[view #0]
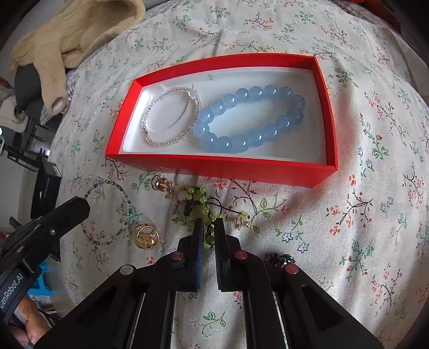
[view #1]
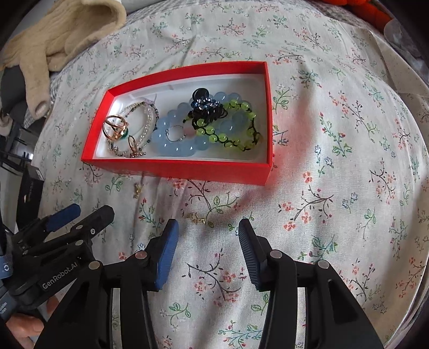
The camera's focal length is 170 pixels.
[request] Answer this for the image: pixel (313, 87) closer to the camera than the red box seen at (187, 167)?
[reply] no
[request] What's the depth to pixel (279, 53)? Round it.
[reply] 0.17 meters
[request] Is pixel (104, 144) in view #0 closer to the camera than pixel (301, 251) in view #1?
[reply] no
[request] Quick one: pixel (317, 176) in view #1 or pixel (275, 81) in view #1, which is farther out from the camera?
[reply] pixel (275, 81) in view #1
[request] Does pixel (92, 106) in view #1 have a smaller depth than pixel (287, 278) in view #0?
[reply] no
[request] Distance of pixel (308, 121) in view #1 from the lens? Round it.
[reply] 0.14 meters
